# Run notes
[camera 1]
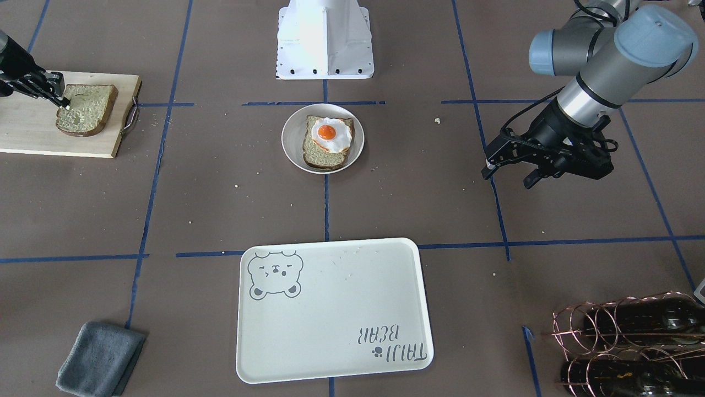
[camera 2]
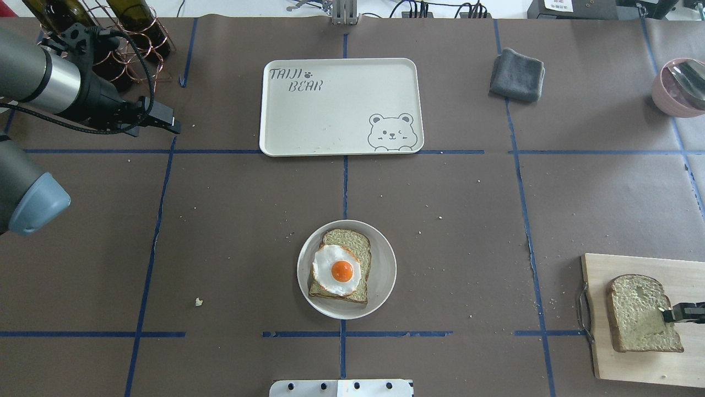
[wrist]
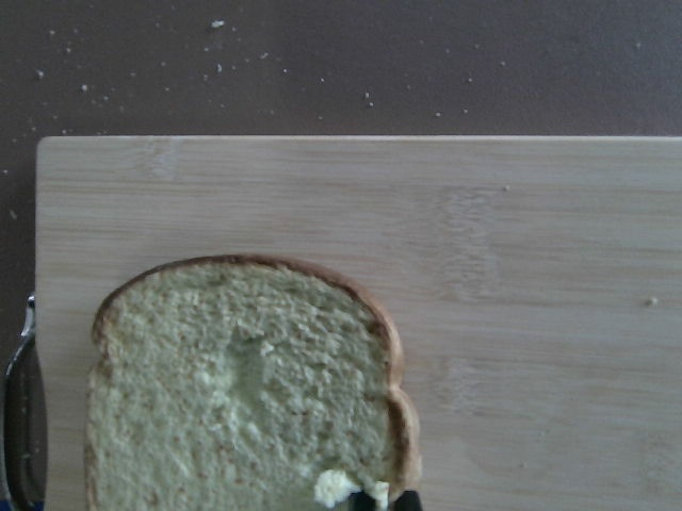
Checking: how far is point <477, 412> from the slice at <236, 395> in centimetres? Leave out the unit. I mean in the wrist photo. 7.1
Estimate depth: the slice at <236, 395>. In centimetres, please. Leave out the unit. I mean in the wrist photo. 14.3
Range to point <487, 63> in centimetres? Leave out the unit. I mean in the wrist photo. 17.4
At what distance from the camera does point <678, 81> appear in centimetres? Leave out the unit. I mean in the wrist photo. 16.5
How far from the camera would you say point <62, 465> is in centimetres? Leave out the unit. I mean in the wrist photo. 16.3
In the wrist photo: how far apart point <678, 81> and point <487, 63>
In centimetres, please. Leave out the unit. 6.3
